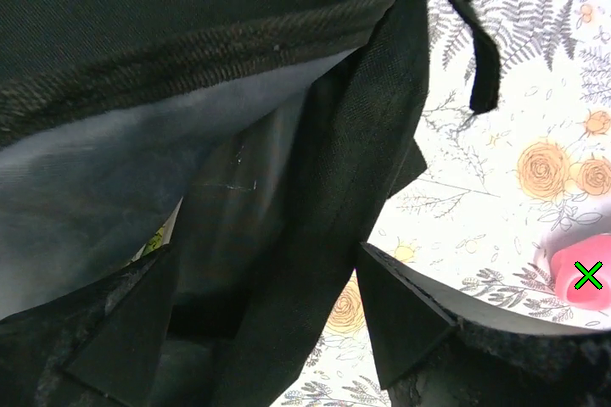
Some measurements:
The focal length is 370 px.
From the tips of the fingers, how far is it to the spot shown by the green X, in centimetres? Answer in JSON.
{"value_cm": 21.2}
